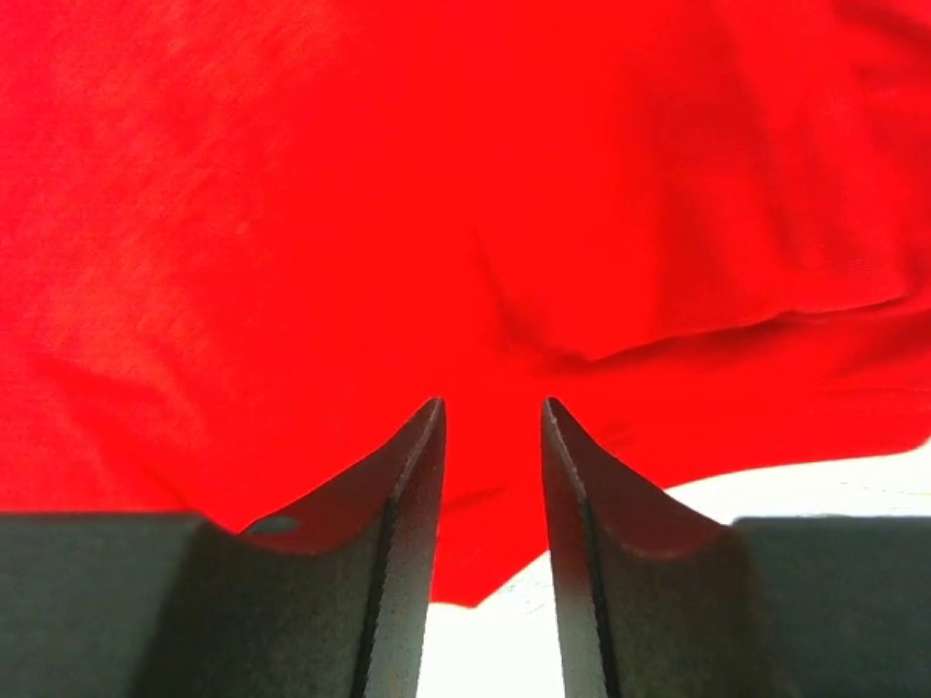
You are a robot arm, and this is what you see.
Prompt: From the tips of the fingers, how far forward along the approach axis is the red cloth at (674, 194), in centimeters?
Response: 4.4 centimeters

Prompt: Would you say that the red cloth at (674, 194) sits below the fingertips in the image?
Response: no

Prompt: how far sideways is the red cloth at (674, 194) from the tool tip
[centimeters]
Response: 4.6 centimeters to the right

